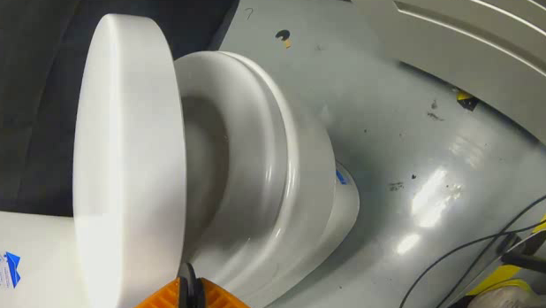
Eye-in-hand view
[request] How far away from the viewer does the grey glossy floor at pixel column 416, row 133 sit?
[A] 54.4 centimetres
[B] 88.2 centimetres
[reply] A
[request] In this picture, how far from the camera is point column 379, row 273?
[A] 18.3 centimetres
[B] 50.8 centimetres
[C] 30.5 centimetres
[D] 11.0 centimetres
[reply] B
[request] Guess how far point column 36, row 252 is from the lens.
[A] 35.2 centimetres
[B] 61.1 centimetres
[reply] A
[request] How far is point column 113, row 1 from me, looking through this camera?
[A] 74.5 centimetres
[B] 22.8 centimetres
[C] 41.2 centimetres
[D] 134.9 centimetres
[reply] A
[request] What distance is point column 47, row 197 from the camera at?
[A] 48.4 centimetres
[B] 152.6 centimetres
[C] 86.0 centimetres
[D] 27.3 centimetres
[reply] C
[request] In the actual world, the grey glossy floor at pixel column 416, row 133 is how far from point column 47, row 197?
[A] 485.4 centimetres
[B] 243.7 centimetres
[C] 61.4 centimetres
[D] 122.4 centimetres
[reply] D
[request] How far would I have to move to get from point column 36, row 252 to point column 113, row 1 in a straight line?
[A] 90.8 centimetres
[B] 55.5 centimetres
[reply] A
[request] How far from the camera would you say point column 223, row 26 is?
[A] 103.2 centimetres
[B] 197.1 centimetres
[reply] A
